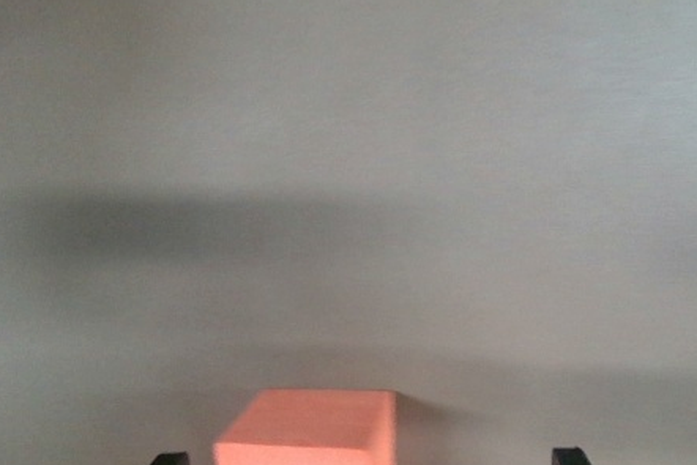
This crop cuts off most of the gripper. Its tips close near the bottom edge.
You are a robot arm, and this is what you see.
What is the forward (approach-axis) distance from the jaw tips to the orange block seen at (306, 462) in centimeters? Use a full sentence. Projected onto the approach axis, the distance from the fingertips to the orange block seen at (306, 462) comes to 5.7 centimetres.
Gripper-to-orange block seen at (306, 462) alignment offset, please. [centimeters] Use a full sentence. Centering the claw on the orange block seen at (306, 462) means moving it 2.8 centimetres left and 3.0 centimetres down.
